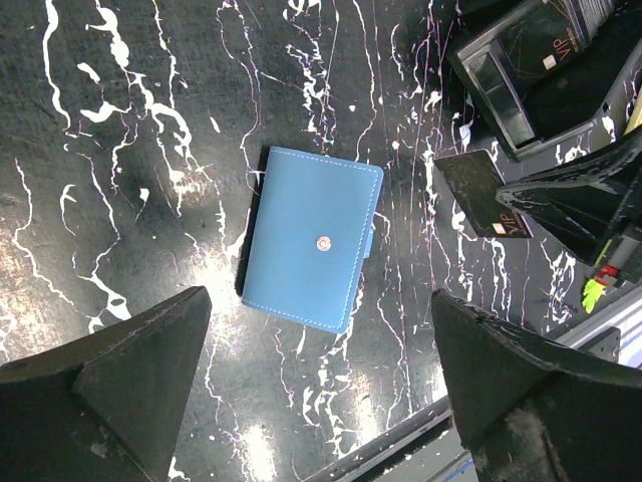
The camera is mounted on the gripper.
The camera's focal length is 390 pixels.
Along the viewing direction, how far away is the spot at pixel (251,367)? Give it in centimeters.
28 cm from the camera.

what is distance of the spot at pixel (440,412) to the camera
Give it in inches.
The depth is 16 in.

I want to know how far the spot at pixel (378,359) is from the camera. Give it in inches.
The depth is 14 in.

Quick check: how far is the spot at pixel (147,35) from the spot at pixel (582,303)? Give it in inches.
I'd say 22 in.

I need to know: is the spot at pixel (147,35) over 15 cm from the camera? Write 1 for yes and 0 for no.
1

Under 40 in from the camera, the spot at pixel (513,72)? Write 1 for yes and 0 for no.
1

